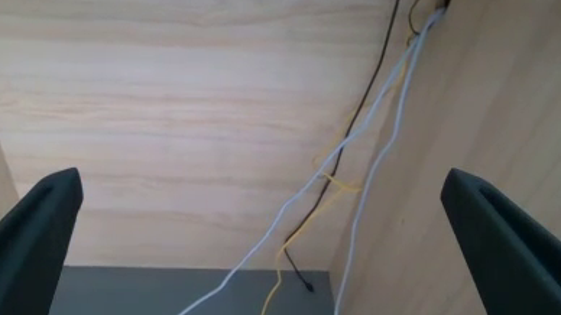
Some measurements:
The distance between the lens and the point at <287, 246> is 1.10m.
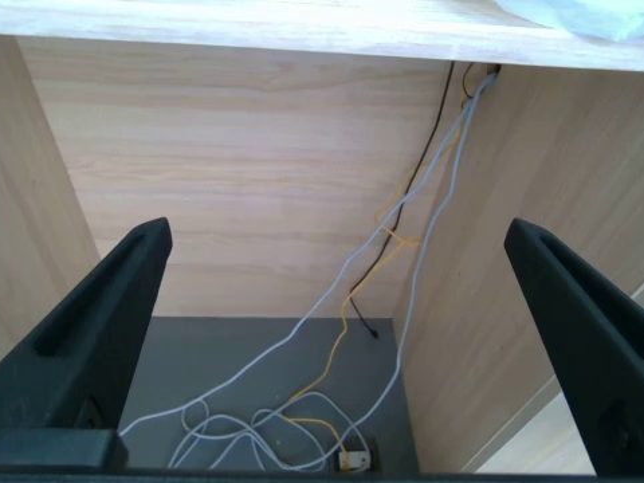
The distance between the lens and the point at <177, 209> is 0.88m.
